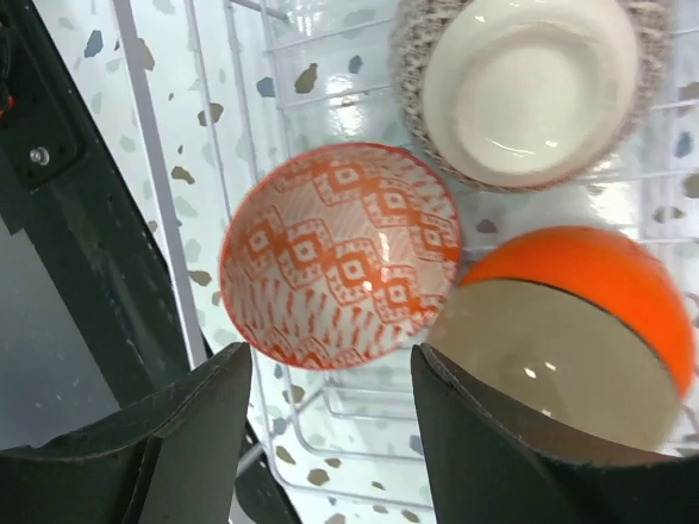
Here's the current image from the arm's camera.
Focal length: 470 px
Query: Would rotating the camera to the right push the rack located at (650, 178) further from the centre of view?
Result: no
Query: If you swept your gaze across the photo from one side edge to the other, which edge, right or left, should you start from to reach the rack located at (650, 178) as late as possible?
Result: left
